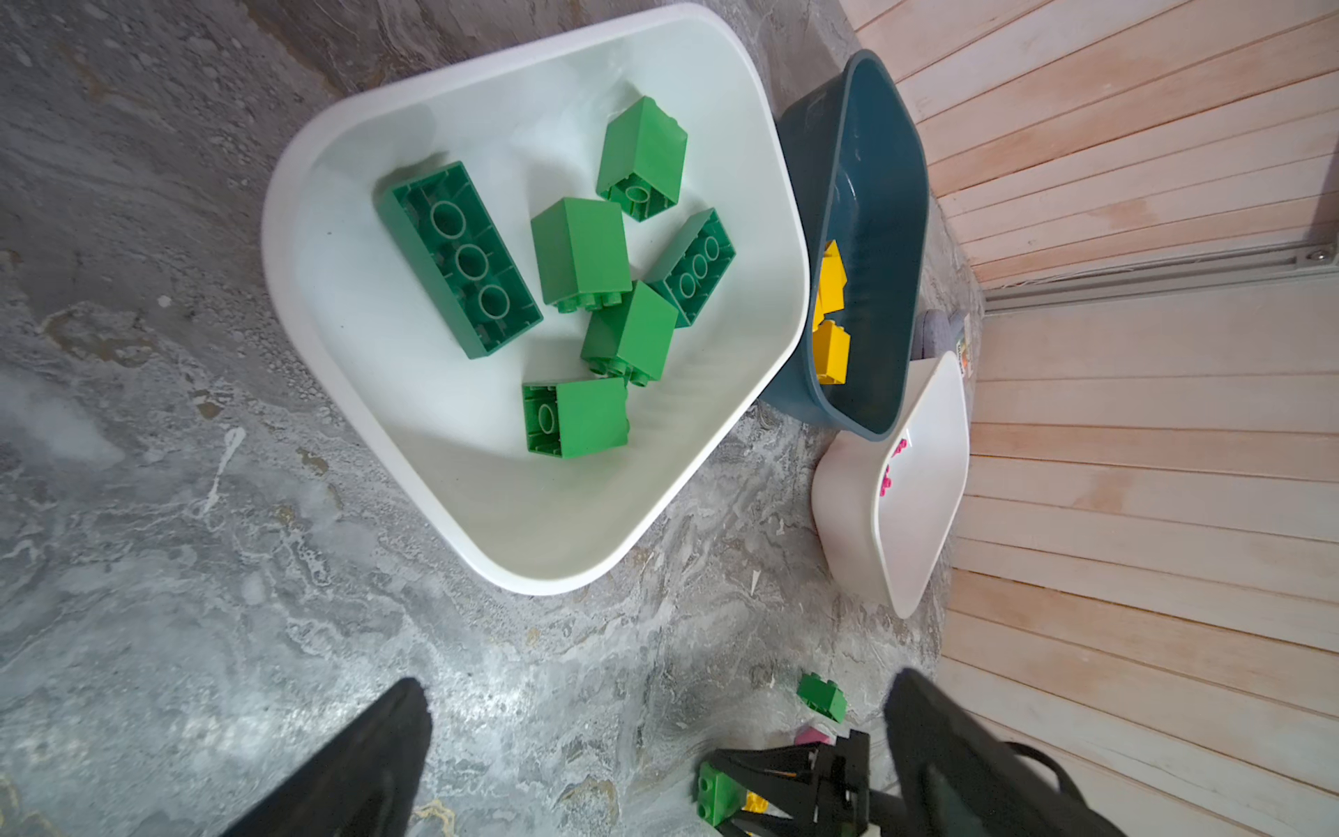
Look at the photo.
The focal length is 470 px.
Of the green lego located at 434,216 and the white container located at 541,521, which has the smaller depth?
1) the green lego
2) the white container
1
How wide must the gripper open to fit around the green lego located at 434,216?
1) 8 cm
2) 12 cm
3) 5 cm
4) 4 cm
4
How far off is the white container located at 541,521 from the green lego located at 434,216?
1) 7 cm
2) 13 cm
2
